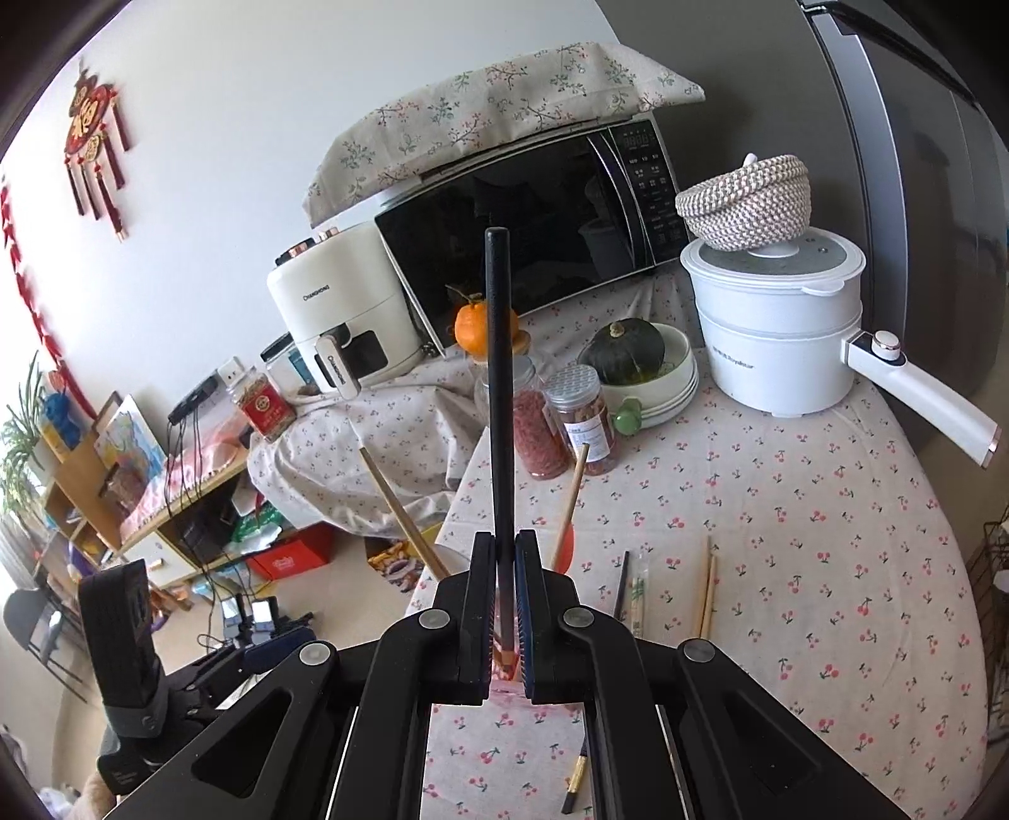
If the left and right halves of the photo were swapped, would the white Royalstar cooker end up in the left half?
yes
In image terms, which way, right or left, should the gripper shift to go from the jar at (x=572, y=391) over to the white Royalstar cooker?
right
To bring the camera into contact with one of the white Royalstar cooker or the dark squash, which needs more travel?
the dark squash
